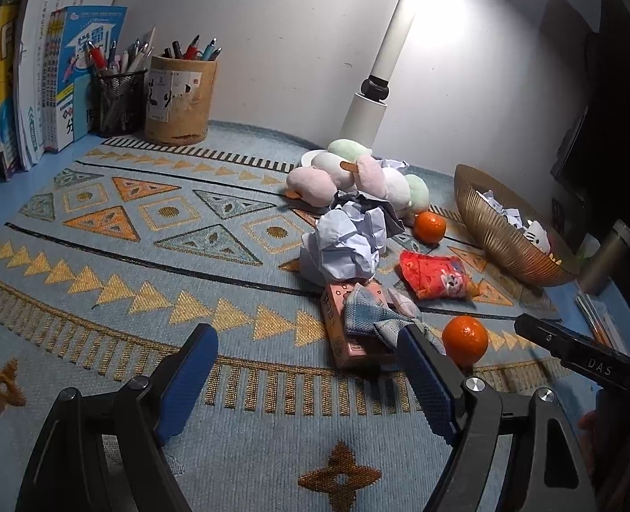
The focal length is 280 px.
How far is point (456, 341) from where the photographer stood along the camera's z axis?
0.568 ft

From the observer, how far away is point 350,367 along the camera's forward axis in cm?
16.2

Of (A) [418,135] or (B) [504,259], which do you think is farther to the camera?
(A) [418,135]

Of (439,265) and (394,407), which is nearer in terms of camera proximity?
(394,407)

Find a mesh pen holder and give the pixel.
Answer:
[118, 101]

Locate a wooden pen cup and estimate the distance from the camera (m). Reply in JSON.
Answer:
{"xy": [181, 99], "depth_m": 0.274}

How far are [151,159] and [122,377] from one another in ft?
0.865

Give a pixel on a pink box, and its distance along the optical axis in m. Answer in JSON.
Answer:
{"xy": [339, 327], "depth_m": 0.162}

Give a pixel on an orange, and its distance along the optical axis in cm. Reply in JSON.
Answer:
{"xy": [464, 340], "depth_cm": 17.0}

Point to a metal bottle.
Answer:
(607,260)

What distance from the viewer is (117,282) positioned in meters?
0.151

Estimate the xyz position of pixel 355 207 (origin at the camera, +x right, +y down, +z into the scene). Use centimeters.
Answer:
(3.4, -4.0, 22.4)

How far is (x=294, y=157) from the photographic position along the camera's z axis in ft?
1.247

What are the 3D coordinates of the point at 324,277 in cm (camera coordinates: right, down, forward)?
(0.7, 1.5, 18.9)

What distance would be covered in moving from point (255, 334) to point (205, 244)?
0.088 meters

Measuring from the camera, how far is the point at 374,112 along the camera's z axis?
1.024ft

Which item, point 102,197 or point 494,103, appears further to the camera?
point 494,103

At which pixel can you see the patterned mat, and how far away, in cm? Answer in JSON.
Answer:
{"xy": [129, 268], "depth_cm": 16.2}

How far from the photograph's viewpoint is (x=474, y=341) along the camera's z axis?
0.169m

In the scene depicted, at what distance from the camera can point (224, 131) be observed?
0.382 metres

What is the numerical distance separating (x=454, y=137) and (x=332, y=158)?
0.919 ft

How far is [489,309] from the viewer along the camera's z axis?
25.2cm

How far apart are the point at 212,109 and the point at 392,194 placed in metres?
0.307
